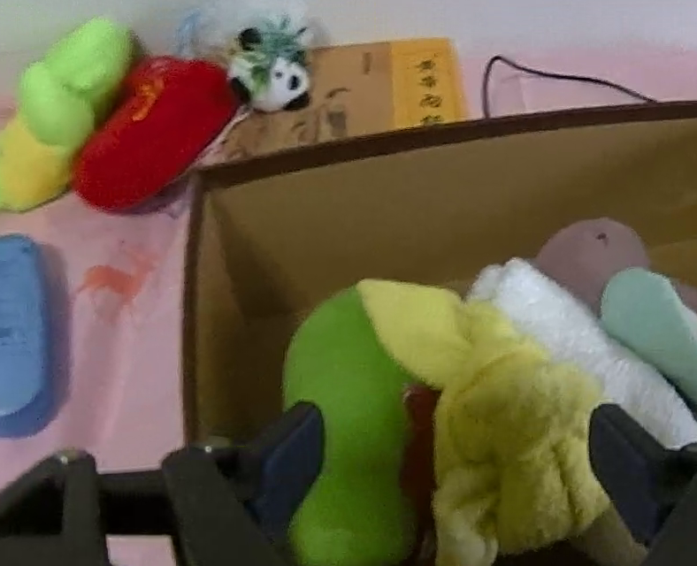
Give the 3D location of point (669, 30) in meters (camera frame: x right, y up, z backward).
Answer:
(0.299, 0.243, -0.541)

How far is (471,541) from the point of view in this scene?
190 millimetres

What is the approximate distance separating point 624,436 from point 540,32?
1.722ft

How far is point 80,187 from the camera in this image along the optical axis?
1.481 feet

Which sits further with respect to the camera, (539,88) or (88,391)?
(539,88)

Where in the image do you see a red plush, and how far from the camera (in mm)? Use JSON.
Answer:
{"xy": [152, 137], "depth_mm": 453}

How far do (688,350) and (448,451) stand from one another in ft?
0.349

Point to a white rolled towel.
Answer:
(560, 330)

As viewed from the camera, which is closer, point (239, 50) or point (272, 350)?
point (272, 350)

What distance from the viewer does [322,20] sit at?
555 millimetres

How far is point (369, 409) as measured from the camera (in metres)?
0.255

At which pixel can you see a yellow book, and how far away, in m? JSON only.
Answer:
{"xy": [392, 93], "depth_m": 0.512}

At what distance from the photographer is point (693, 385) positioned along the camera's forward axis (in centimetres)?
22.5

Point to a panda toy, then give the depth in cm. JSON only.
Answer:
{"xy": [273, 70], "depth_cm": 49.1}

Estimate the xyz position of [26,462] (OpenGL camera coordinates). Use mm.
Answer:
(-191, -104, -341)

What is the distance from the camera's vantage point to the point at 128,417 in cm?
36.1

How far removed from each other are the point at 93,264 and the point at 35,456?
152 mm

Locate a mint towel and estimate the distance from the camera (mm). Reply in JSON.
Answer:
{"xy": [692, 356], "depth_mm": 227}

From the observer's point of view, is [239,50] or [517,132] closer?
[517,132]

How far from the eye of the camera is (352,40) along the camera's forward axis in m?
0.569

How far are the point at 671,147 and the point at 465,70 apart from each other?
0.252m

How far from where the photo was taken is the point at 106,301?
0.426m

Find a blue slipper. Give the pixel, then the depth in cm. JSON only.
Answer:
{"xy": [11, 330], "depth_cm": 36.5}
